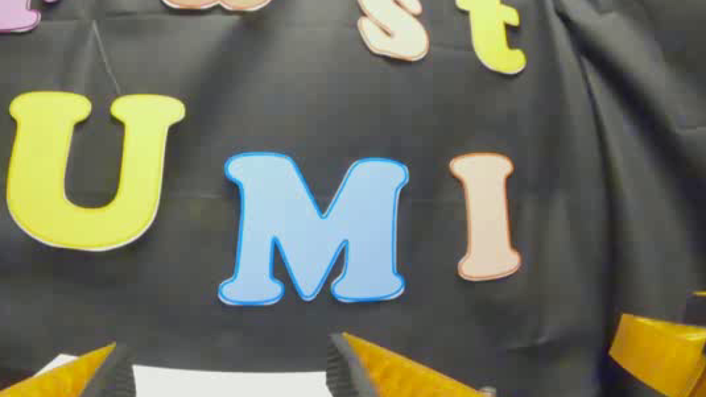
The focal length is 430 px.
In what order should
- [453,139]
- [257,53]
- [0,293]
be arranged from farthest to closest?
[453,139], [257,53], [0,293]

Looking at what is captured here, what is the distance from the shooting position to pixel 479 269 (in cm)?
89.1

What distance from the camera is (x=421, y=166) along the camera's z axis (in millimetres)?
889

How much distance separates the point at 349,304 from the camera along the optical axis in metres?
0.79

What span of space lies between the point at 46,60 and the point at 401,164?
76.9 centimetres

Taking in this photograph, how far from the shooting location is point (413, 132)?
895mm

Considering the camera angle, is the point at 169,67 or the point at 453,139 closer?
the point at 169,67

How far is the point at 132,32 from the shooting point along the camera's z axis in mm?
699

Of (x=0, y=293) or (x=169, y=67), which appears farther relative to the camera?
(x=169, y=67)

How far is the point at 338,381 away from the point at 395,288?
699 mm

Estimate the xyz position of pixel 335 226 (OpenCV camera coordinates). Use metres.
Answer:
(-0.031, 0.059, 0.796)

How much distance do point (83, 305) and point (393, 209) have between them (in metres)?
0.61

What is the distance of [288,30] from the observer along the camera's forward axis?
32.32 inches

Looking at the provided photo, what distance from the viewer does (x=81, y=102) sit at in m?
0.64

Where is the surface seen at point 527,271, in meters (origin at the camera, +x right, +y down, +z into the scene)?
(0.420, 0.196, 0.927)

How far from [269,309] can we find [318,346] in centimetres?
12.8

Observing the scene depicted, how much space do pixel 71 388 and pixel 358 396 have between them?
0.289 feet

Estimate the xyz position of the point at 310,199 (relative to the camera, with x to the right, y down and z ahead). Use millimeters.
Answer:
(-78, 3, 785)

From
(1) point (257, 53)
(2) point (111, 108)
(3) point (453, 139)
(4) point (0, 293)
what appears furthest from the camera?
(3) point (453, 139)

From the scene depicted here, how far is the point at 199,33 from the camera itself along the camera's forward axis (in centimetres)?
74.9

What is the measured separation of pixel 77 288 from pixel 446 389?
687 mm

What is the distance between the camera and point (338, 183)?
2.662ft

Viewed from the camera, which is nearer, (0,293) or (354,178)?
(0,293)
